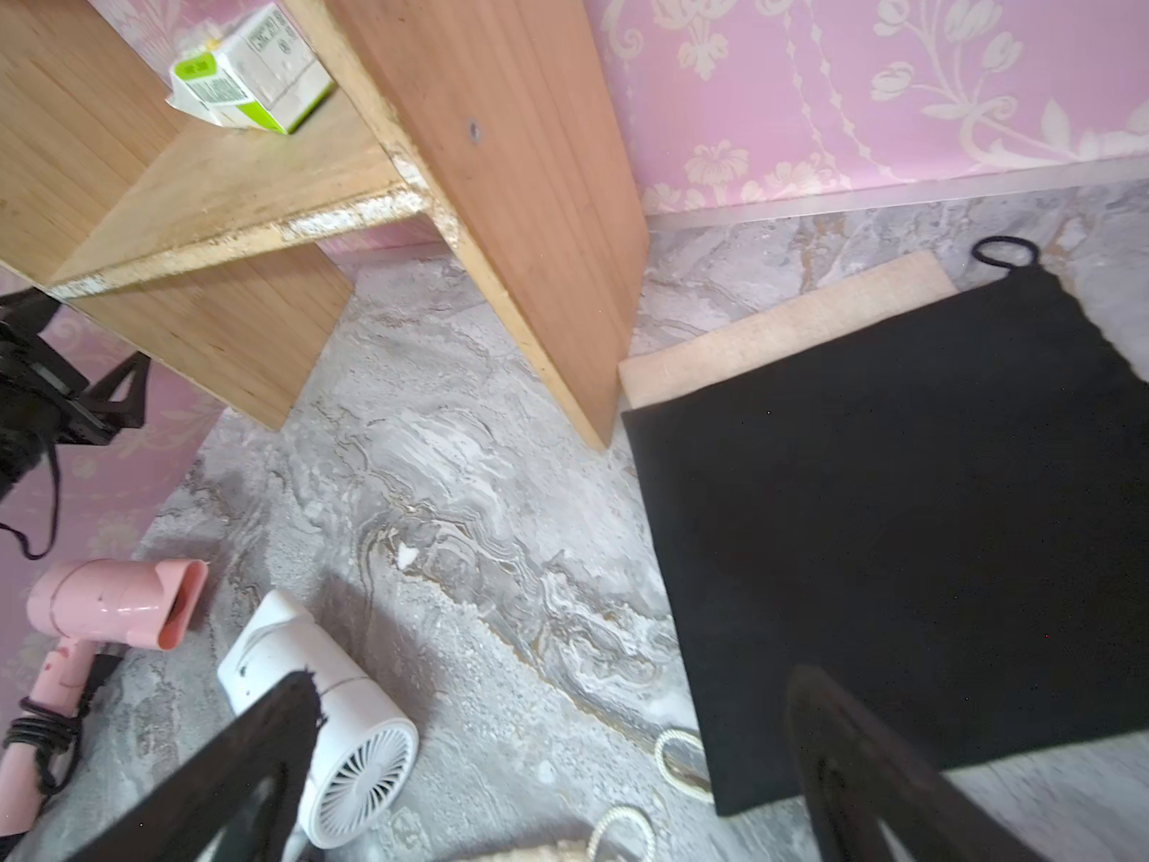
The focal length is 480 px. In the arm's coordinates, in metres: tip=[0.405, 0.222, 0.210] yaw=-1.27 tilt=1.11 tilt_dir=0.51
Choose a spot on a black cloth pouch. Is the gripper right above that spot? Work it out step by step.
Black cloth pouch: pixel (940, 513)
Going straight down, the gripper lands at: (697, 753)
Offset right in the picture ~ 0.132 m
Offset up in the picture ~ 0.089 m
Picture right, in the arm's axes = (cos(yaw), sin(yaw)) = (cos(-1.27), sin(-1.27)) = (0.296, -0.955)
Picture up, in the arm's axes = (-sin(yaw), cos(yaw)) = (0.955, 0.296)
Move = offset right * picture right + offset up * picture up = 0.132 * (0.296, -0.955) + 0.089 * (0.955, 0.296) = (0.124, -0.100) m
Target = tip + move = (0.405, 0.222) + (0.124, -0.100) = (0.529, 0.122) m
Length of the move = sqrt(0.124**2 + (-0.100)**2) = 0.159 m
Lined up (within 0.02 m)? 0.159 >= 0.02, so no
